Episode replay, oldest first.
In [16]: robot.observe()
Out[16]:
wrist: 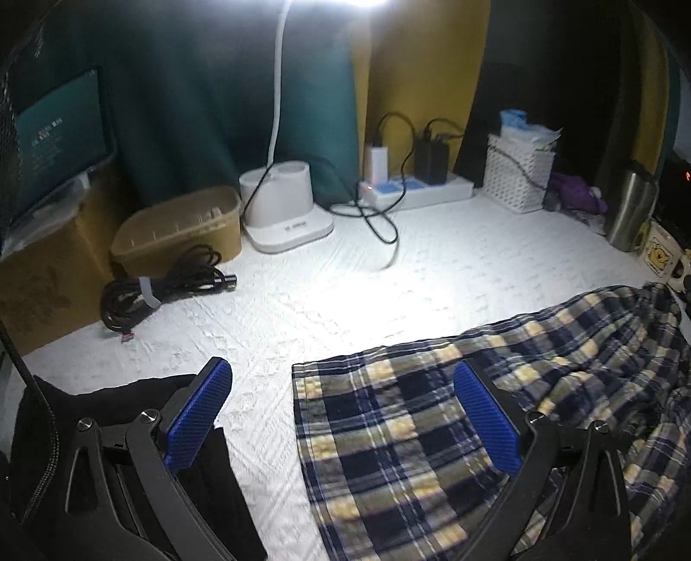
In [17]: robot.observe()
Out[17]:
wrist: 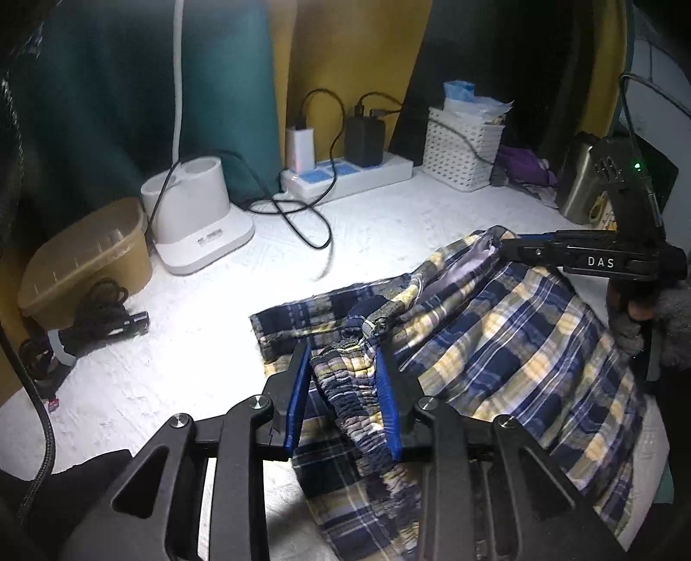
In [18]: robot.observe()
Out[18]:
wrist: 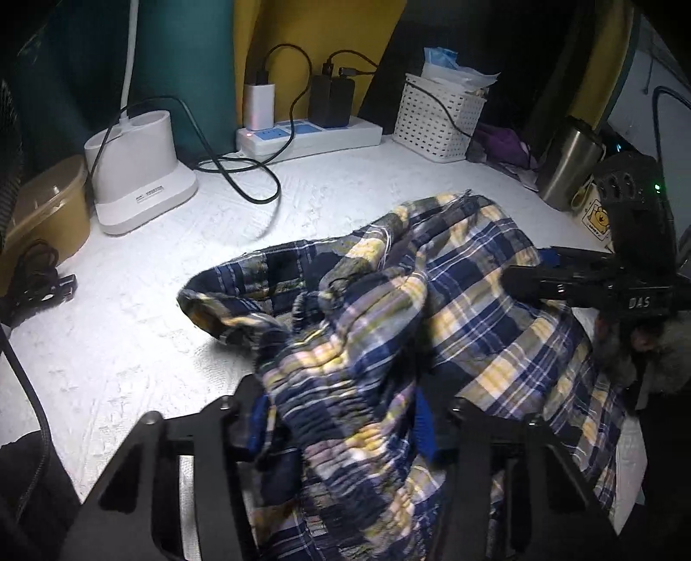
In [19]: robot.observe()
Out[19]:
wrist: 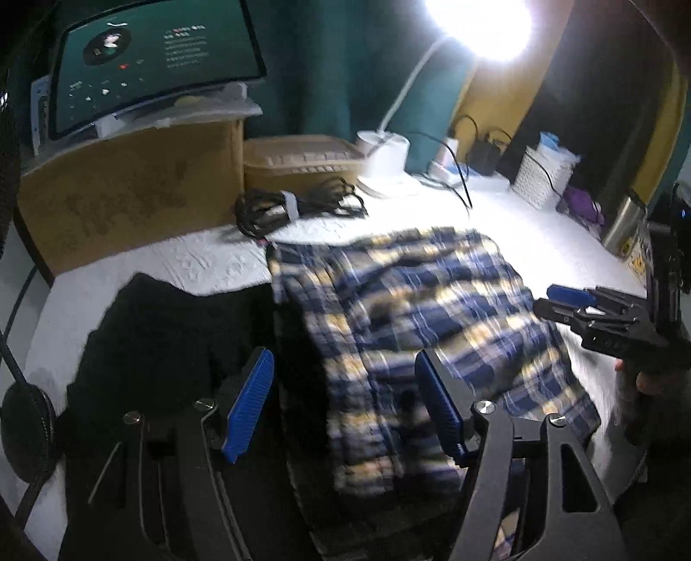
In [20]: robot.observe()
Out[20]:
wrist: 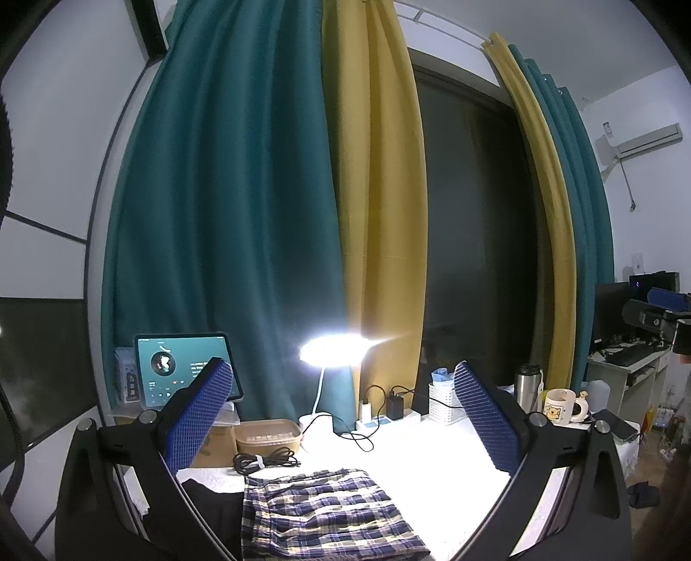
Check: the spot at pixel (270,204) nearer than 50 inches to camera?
Yes.
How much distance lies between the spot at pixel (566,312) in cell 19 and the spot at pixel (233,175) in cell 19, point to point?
Roughly 13.1 inches.
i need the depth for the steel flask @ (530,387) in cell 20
Roughly 22.0 inches.
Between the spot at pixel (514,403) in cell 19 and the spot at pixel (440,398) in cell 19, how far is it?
Roughly 4.3 inches.
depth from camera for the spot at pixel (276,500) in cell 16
Roughly 4.7 inches.
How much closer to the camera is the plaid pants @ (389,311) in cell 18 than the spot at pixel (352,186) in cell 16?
10.9 inches.
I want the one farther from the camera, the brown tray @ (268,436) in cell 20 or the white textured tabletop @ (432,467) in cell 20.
The brown tray.
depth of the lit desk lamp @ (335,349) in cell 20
Roughly 20.9 inches.
